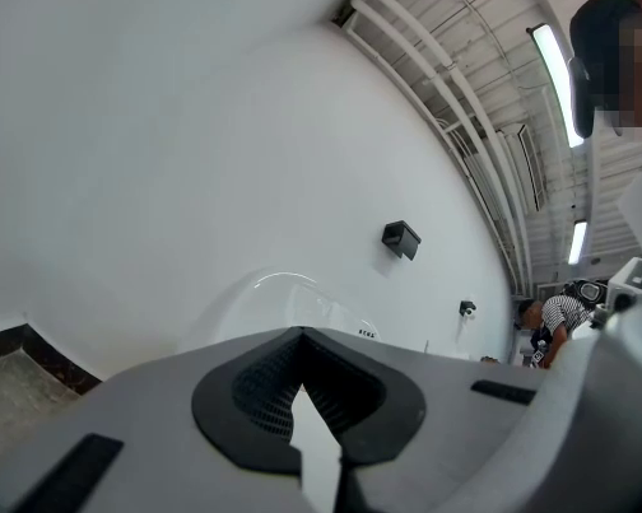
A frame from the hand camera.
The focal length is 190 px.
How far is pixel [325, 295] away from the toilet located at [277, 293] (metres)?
0.119
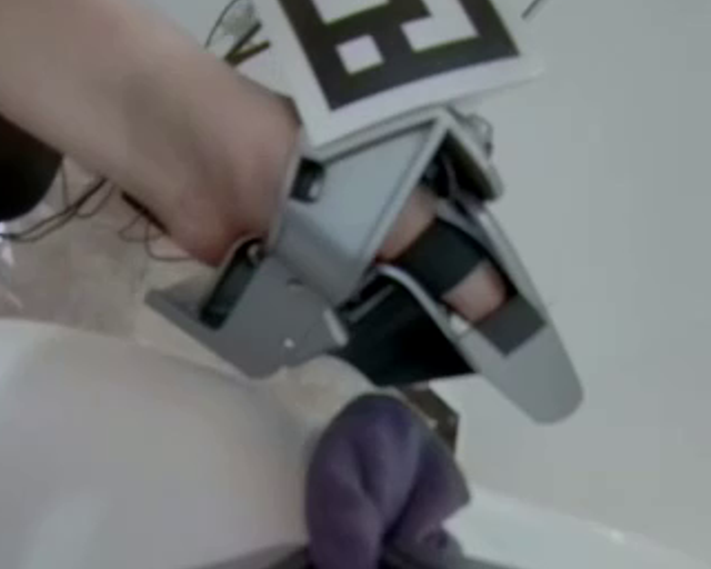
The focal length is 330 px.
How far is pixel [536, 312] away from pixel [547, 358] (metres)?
0.021
